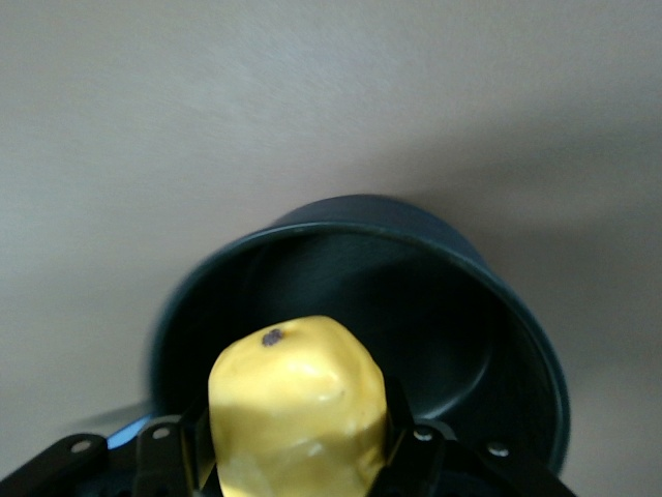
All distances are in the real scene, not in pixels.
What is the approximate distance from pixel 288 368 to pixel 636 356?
0.661 feet

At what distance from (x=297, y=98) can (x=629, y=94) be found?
0.517 feet

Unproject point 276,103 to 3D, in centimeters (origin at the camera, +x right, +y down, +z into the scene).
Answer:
(-3.0, -7.8, 21.3)

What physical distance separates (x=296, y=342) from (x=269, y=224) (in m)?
0.116

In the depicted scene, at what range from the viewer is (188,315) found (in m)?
0.182

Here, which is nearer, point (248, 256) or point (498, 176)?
point (498, 176)

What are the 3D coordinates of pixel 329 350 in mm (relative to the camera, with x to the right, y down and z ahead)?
(-1, 32, 127)

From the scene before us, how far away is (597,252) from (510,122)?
81 mm

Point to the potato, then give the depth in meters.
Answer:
[297, 408], 0.123 meters

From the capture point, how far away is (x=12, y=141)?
0.247 meters

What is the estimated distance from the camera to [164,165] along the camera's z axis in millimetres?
234

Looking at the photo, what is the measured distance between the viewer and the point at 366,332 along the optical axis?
23.7 centimetres

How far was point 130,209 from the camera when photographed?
246 millimetres

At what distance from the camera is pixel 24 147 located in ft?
0.810

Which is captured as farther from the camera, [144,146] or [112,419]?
[112,419]

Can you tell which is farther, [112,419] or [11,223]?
[112,419]

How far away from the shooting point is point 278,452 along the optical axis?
0.405 ft

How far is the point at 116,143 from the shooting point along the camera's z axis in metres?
0.236
